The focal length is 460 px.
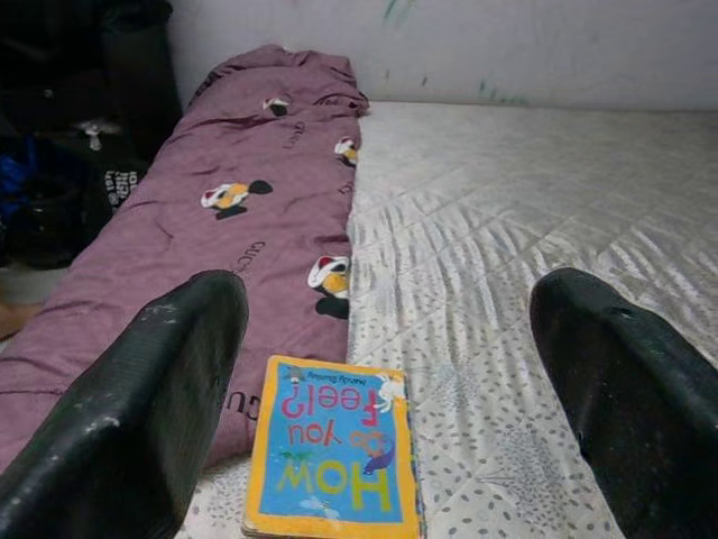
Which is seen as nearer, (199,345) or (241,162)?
(199,345)

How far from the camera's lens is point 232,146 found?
3.475 ft

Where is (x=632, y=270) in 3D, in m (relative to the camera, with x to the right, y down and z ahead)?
(0.453, 0.000, 0.758)

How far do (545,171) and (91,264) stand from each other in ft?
3.135

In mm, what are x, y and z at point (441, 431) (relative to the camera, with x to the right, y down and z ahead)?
(89, 182, 510)

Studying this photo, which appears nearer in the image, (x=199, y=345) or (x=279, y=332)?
(x=199, y=345)

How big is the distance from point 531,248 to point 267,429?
21.99 inches

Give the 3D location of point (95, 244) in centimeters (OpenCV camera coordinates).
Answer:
(-45.7, -4.4, 78.0)

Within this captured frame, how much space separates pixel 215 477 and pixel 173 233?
0.471m

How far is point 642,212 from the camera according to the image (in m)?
0.920

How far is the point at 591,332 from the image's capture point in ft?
0.252

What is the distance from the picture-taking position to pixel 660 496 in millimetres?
62

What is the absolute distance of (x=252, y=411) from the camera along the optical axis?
1.554ft

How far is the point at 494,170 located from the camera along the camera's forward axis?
1.064m

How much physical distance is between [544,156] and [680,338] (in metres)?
1.182

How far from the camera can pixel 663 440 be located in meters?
0.060

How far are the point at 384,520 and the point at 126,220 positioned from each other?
0.691 m

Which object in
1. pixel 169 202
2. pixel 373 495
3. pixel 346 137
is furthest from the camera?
pixel 346 137

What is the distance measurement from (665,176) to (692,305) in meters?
0.515

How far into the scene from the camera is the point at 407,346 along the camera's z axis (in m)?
0.612

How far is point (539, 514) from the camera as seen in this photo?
17.21 inches

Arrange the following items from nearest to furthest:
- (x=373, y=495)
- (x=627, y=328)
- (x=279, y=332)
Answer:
(x=627, y=328)
(x=373, y=495)
(x=279, y=332)

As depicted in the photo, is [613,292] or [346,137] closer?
[613,292]
